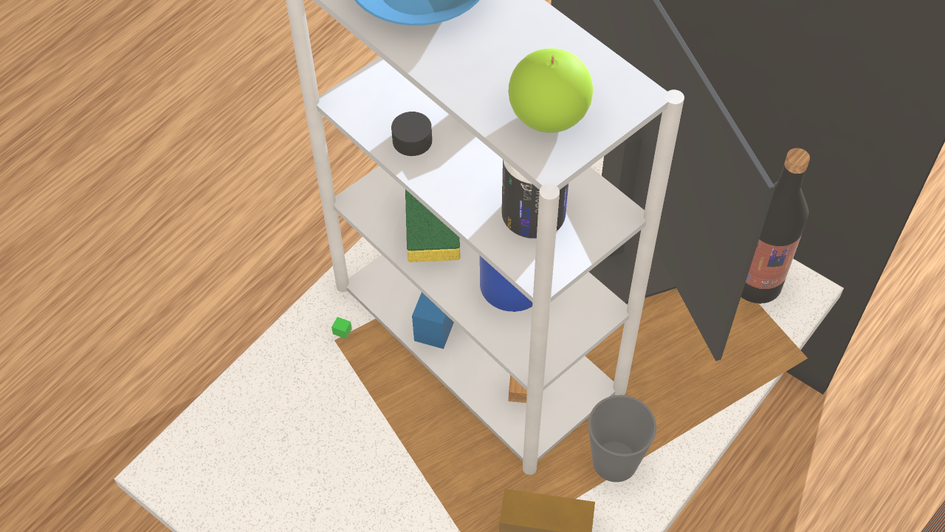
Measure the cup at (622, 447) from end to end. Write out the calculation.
True size ≈ 11.9 cm
Edges: (622, 395), (622, 481)
Size in pixels = 481 - 395 = 86 px
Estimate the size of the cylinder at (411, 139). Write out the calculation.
True size ≈ 5.4 cm
Edges: (410, 111), (412, 155)
Size in pixels = √((412 - 410)² + (155 - 111)²) = 44 px
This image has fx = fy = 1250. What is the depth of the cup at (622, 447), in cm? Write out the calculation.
Distance from the camera = focal length · true size / size in pixels = 1250 · 11.9 / 86 = 173.0 cm
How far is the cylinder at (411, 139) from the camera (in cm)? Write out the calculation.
Distance from the camera = focal length · true size / size in pixels = 1250 · 5.4 / 44 = 153.4 cm
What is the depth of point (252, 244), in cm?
270.2
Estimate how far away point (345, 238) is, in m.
2.710
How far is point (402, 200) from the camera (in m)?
1.719
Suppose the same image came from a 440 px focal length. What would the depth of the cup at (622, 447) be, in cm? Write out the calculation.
Distance from the camera = focal length · true size / size in pixels = 440 · 11.9 / 86 = 60.9 cm
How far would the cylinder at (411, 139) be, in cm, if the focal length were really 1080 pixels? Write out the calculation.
Distance from the camera = focal length · true size / size in pixels = 1080 · 5.4 / 44 = 132.5 cm
